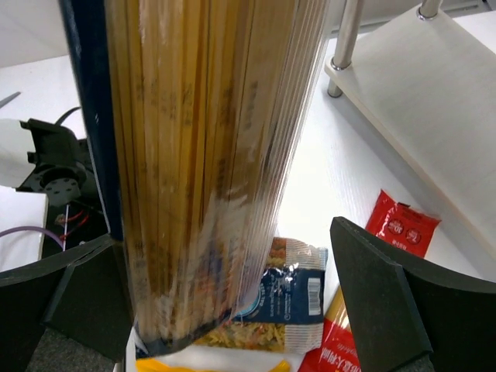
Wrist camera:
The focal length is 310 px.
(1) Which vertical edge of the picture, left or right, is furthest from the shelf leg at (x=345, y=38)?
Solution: left
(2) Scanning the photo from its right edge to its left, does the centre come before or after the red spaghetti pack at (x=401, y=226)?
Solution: after
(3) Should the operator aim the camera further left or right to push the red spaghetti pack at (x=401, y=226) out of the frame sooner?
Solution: left
